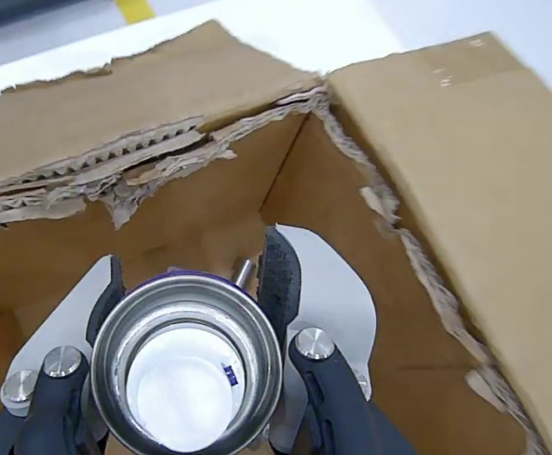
Quick one: how much further out is the spot at (414, 9) than the spot at (325, 127)?

50.1 inches

Tell me the depth offset from the spot at (476, 358) to the spot at (64, 5).

39.7 inches

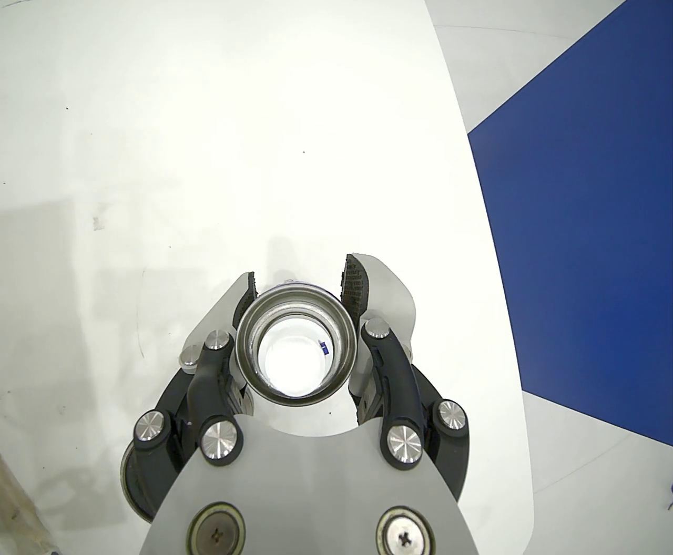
Tell me the depth offset from the spot at (135, 320) to the spot at (516, 466).

1.2 inches

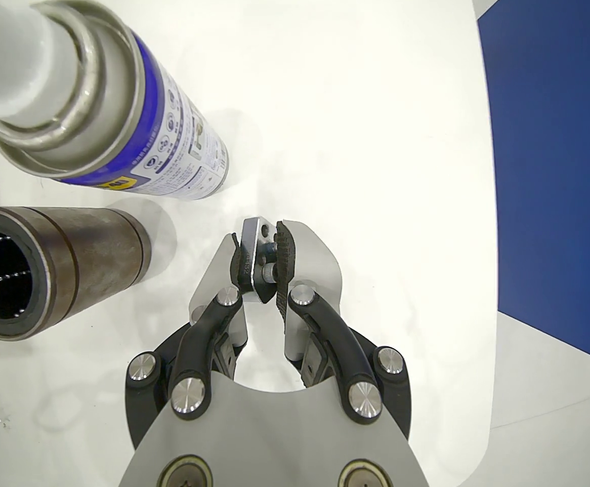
Tell me the depth offset from the spot at (276, 70) to the spot at (466, 456).

1.4 inches

